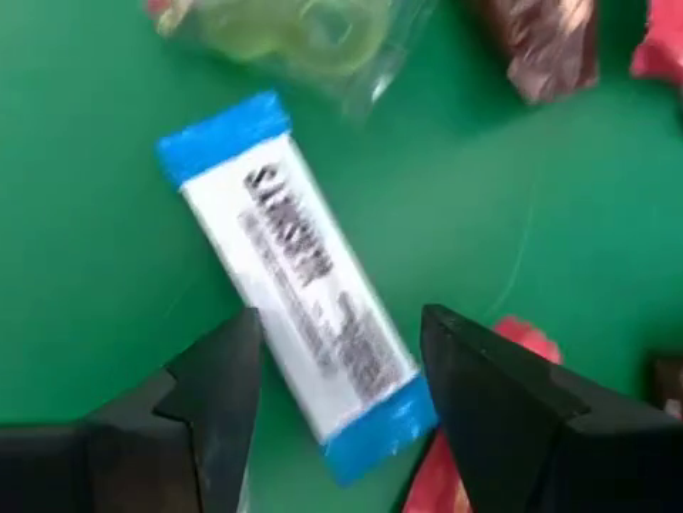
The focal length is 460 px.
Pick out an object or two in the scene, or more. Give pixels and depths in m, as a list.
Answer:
- blue-and-white candy bar [296,278]: 0.112 m

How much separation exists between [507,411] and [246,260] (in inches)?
2.50

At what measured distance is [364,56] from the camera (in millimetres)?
119

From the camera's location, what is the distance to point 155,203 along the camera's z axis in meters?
0.11

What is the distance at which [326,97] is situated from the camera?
127 mm

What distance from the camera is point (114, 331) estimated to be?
10.8cm

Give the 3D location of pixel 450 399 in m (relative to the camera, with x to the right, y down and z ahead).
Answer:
(0.021, 0.028, 0.093)

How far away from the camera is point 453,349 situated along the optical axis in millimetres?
91

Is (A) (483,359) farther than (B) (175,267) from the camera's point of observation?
No

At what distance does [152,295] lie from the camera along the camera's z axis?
0.11 metres

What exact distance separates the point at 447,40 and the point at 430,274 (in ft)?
0.23

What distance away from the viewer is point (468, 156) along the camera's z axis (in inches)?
5.37

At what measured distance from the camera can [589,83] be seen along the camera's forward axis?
0.465 ft

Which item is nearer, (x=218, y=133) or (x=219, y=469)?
(x=219, y=469)

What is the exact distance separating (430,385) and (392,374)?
1.6 centimetres

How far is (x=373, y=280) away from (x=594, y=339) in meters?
0.07

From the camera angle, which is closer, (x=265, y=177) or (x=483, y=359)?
(x=483, y=359)

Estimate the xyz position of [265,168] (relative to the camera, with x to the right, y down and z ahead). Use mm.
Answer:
(-19, -22, 113)
